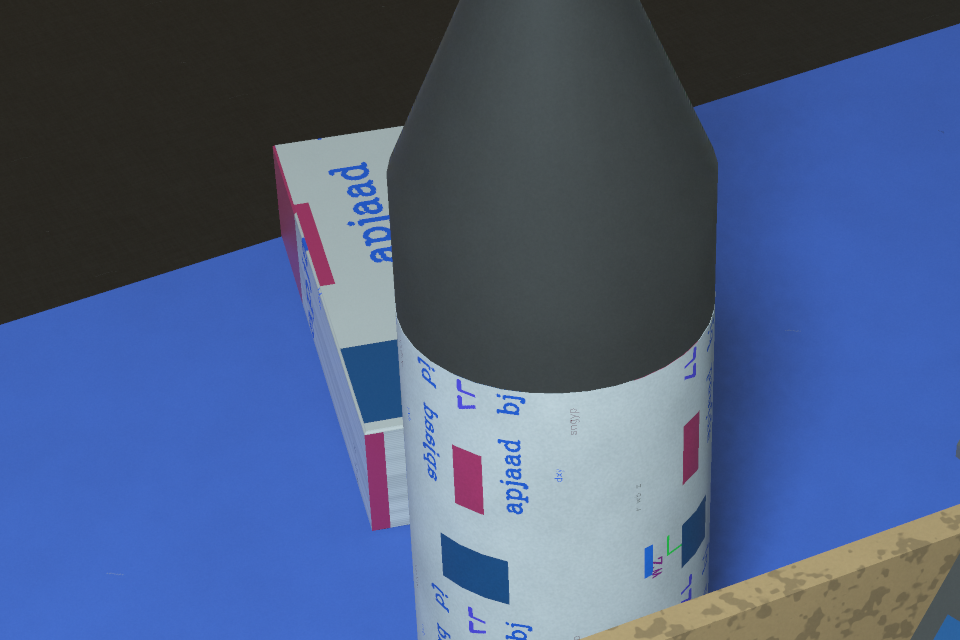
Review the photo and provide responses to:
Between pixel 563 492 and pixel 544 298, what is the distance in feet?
0.181

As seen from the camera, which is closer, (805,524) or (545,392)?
(545,392)

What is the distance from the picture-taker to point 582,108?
52.7 cm

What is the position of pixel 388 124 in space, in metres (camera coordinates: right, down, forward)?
(-0.084, -0.179, 2.251)

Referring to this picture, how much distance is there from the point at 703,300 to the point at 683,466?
4.4cm

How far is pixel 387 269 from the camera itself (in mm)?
794

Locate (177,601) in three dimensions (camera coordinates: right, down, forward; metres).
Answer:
(-0.089, 0.083, 0.726)

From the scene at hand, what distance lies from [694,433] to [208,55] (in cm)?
183.2

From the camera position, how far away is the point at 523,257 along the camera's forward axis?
0.534 metres

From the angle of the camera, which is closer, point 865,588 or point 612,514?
point 865,588

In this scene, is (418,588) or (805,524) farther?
(805,524)

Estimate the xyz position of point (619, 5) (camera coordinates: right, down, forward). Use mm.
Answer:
(30, -68, 529)

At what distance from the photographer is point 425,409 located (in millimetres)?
578

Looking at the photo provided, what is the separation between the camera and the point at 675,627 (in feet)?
1.515

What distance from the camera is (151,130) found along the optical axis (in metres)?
2.258

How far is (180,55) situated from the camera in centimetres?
236.9

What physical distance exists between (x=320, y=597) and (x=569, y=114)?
244mm

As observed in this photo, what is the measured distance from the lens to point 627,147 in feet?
1.746

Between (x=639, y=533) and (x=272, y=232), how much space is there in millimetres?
1549

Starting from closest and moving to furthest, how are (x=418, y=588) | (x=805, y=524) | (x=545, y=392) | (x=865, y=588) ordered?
1. (x=865, y=588)
2. (x=545, y=392)
3. (x=418, y=588)
4. (x=805, y=524)

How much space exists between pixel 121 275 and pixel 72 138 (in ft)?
0.770

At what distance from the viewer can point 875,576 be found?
1.563ft

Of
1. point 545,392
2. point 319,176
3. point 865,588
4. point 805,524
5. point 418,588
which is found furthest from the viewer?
point 319,176
